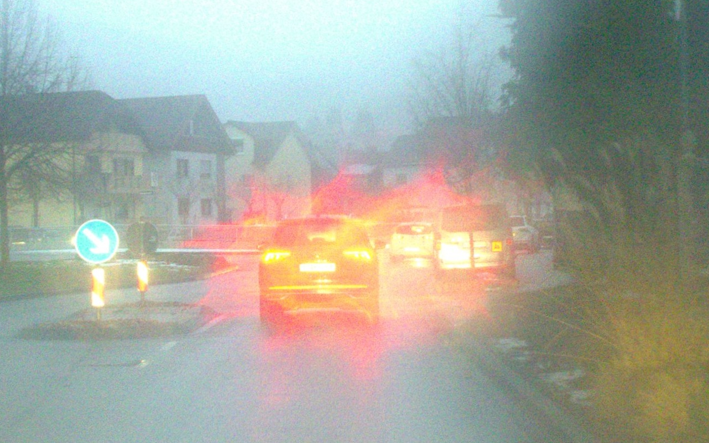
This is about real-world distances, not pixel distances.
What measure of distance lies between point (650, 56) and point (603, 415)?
24874 mm

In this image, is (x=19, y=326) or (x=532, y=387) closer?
(x=532, y=387)

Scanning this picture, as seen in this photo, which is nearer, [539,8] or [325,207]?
[325,207]

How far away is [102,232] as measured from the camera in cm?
2593

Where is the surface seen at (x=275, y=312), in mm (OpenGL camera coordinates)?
(-1135, -1314, -27482)

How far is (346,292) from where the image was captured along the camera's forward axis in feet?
90.4

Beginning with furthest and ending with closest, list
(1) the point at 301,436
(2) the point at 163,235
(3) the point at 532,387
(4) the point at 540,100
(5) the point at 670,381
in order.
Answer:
(4) the point at 540,100, (2) the point at 163,235, (3) the point at 532,387, (1) the point at 301,436, (5) the point at 670,381

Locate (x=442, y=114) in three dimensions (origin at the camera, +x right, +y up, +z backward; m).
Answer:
(1.85, 2.27, -40.55)

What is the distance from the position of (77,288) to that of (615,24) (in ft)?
49.1

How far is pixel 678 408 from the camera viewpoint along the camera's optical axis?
11.2 meters

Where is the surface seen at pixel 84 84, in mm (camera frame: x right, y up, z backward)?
(-3680, 1853, -25868)

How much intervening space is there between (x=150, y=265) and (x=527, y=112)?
10351 mm

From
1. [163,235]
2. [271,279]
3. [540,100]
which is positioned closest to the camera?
[271,279]

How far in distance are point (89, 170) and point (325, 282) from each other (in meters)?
3.94

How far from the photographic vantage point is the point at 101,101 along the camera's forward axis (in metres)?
25.9

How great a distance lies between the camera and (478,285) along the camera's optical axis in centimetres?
3933

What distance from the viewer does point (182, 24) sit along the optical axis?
25.9 m

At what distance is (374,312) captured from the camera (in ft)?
90.7

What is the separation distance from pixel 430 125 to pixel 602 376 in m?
25.8

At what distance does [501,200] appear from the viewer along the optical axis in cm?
4351

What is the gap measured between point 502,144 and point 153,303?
10.2 m

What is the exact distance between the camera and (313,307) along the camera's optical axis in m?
27.6

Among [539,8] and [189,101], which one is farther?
[539,8]
